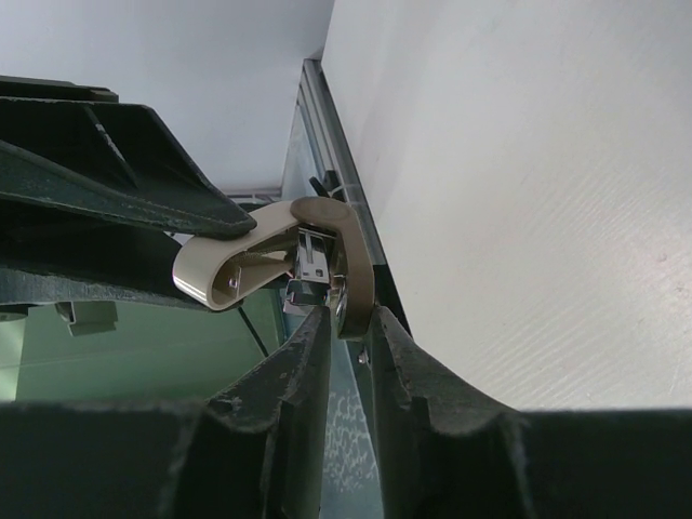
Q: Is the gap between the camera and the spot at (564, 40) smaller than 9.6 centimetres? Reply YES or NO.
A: NO
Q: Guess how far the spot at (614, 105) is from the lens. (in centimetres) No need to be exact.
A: Estimated at 20 centimetres.
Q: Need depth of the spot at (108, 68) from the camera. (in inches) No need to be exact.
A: It's about 25 inches away.
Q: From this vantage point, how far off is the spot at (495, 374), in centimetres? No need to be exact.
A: About 30 centimetres.
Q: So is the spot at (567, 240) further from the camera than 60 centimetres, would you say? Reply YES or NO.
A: NO
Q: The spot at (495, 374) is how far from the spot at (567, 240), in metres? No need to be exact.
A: I get 0.11 metres.
